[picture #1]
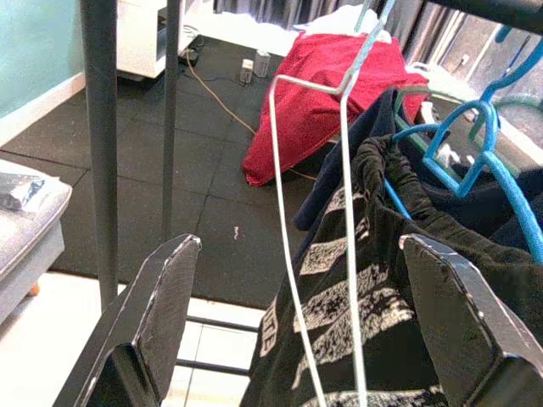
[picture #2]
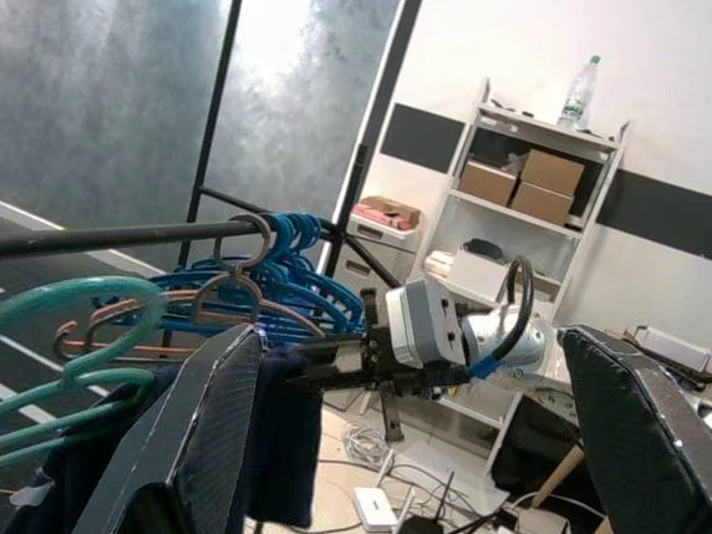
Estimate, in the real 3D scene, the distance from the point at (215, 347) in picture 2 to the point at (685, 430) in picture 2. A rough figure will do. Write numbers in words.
Eight centimetres.
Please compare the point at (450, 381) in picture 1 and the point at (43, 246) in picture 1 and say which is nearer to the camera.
The point at (450, 381) in picture 1.
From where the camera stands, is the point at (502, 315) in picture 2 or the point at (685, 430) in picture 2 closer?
The point at (685, 430) in picture 2.
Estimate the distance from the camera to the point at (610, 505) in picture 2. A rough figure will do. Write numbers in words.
Eight centimetres.
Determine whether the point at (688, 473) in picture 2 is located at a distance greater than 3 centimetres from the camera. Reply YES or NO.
YES.
